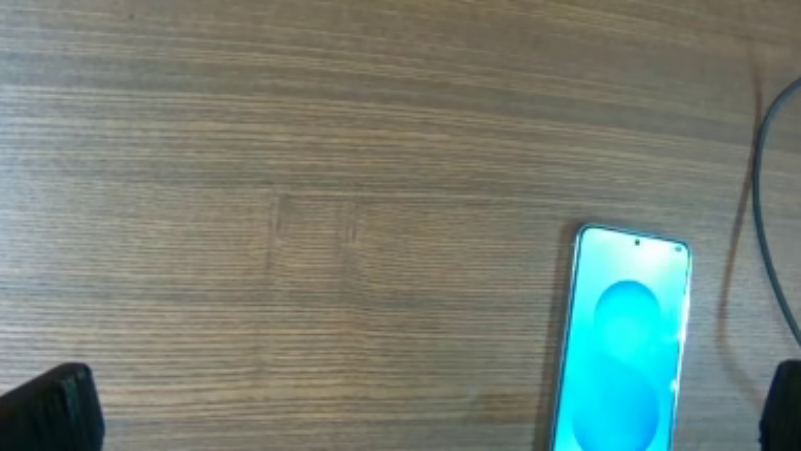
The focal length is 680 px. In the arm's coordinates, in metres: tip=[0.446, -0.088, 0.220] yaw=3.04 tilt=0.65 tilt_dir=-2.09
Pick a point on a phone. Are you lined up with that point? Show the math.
Phone: pixel (621, 372)
Where the gripper would land if lowered vertically: (286, 291)
Offset right in the picture ≈ 0.174 m
Offset up in the picture ≈ -0.044 m
Picture right, in the arm's axes = (cos(yaw), sin(yaw)) = (cos(3.04), sin(3.04)) = (-0.995, 0.101)
Picture up, in the arm's axes = (-sin(yaw), cos(yaw)) = (-0.101, -0.995)
Move = offset right × picture right + offset up × picture up = 0.174 × (-0.995, 0.101) + (-0.044) × (-0.101, -0.995) = (-0.169, 0.061) m
Goal = tip + move = (0.446, -0.088) + (-0.169, 0.061) = (0.277, -0.027) m
Distance to move = √((-0.169)² + 0.061²) = 0.180 m
Lined up (within 0.02 m)? 0.180 ≥ 0.02, so no
